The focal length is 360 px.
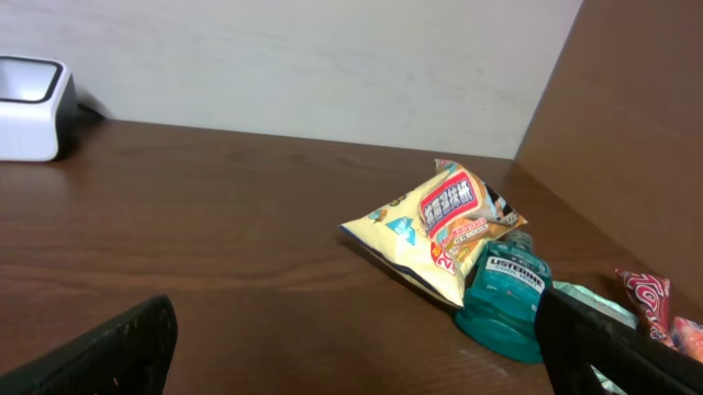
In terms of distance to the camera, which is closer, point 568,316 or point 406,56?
point 568,316

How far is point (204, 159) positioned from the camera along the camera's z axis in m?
0.49

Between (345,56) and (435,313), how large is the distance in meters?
0.41

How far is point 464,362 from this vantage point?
291 millimetres

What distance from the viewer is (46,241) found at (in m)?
0.31

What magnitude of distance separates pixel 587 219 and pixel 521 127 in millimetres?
224

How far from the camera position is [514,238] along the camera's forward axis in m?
0.41

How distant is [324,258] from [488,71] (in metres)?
0.47

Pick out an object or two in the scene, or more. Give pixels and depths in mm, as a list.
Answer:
- teal mouthwash bottle [502,296]: 322 mm
- yellow snack bag [432,226]: 365 mm
- brown board [636,131]: 516 mm

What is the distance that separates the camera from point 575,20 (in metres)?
0.62

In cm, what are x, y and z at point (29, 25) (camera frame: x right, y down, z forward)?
(-41.0, -21.9, 45.4)

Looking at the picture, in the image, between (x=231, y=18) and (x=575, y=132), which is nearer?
(x=231, y=18)

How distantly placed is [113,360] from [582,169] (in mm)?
689

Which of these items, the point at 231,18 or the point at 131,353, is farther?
the point at 231,18

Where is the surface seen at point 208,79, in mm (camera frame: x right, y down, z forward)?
(-210, -175, 533)

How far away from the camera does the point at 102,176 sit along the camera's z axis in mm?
409

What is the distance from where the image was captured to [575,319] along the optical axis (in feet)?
0.26

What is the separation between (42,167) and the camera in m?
0.40
